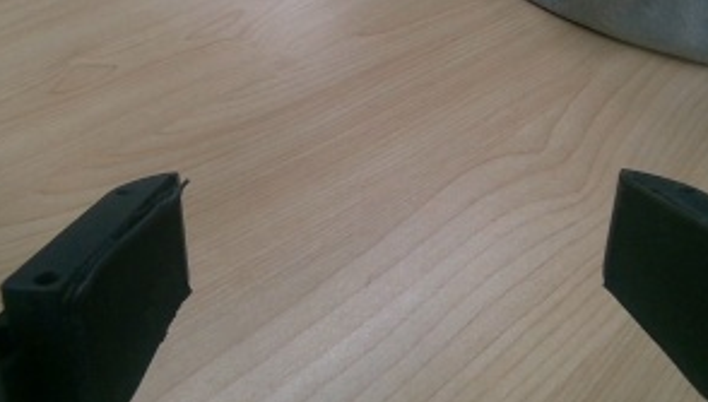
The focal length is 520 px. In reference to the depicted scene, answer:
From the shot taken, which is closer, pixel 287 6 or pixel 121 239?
pixel 121 239

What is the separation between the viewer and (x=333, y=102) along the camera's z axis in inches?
9.86

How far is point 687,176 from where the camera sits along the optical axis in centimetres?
24.5

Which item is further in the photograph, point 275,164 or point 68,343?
point 275,164

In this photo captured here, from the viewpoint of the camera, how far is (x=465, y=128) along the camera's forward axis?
24.9 cm

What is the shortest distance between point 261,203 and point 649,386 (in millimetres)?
161

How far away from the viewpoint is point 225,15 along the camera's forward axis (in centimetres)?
27.7

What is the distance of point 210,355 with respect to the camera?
0.186 m

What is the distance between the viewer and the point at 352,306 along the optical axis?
199mm

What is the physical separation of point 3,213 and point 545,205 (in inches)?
8.89

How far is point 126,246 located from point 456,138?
193mm

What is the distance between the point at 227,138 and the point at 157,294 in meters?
0.159

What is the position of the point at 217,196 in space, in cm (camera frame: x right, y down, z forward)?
(-5.7, -0.2, 21.9)

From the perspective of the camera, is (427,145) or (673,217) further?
(427,145)

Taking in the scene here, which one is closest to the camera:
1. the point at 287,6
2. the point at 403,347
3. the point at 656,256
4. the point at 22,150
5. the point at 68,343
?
the point at 68,343

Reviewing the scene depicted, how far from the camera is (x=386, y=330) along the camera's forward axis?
0.643ft

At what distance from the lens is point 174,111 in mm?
240

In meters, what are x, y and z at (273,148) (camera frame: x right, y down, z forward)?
(-0.037, -0.024, 0.234)

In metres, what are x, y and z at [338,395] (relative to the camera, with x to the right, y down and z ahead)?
(-0.006, 0.067, 0.183)

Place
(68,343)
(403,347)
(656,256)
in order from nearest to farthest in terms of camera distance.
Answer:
(68,343) < (656,256) < (403,347)

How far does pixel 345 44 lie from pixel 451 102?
0.211 feet

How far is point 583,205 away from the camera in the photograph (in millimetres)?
232

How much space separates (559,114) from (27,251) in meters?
0.244
